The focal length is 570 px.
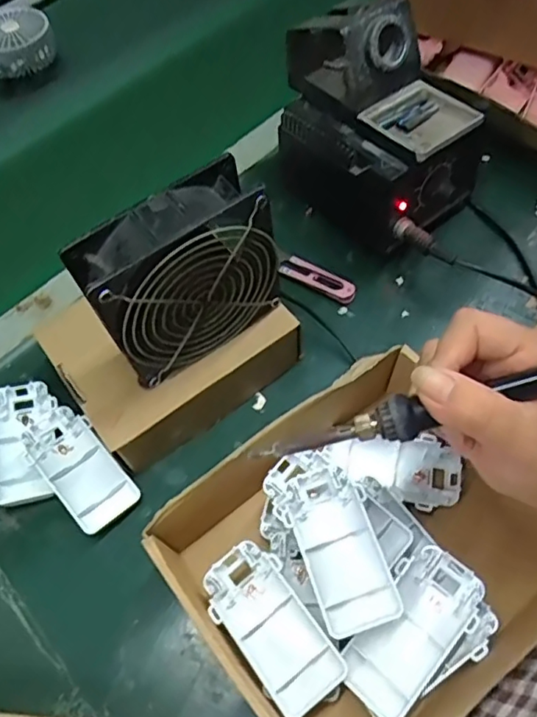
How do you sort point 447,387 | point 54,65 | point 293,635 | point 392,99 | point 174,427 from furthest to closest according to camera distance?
1. point 54,65
2. point 392,99
3. point 174,427
4. point 293,635
5. point 447,387

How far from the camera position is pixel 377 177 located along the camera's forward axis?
1.483ft

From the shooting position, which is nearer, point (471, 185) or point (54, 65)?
point (471, 185)

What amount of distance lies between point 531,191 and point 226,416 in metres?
0.363

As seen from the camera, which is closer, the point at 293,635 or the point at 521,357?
the point at 521,357

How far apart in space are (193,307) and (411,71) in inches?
11.03

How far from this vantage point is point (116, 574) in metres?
0.391

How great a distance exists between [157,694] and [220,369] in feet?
0.699

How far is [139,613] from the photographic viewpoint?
378 millimetres

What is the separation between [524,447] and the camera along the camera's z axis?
260 mm

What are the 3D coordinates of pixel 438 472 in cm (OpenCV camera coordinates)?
(12.0, 8.0, 40.6)

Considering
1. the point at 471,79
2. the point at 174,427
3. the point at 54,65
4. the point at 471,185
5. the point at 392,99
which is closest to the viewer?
the point at 174,427

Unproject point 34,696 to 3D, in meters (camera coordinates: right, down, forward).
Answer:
(-0.145, 0.210, 0.357)

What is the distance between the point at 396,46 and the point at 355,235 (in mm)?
153

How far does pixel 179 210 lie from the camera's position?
32.7 cm

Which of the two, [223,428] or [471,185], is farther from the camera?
[471,185]

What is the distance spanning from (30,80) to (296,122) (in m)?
0.405

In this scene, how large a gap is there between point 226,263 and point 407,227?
19.9 cm

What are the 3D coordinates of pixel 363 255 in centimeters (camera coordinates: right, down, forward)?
(8.6, -9.4, 52.5)

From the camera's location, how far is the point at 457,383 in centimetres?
25.8

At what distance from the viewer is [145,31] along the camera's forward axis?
0.681 m

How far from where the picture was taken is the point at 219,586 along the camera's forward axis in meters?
0.356

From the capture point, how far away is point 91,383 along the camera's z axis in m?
0.404
